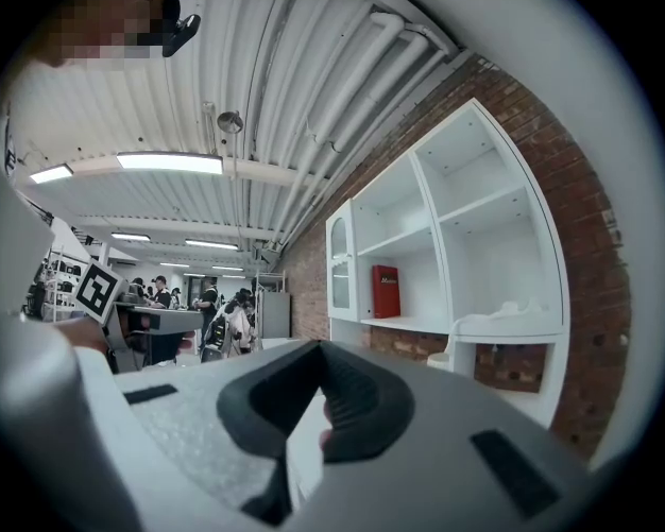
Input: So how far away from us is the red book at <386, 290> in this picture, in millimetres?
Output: 756
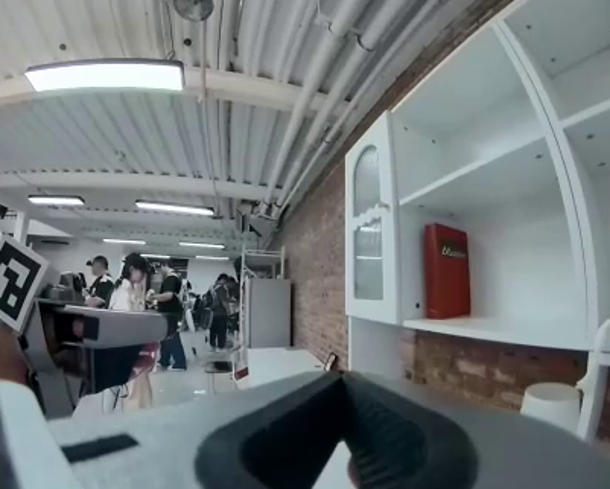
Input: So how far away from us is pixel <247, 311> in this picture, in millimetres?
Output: 2652
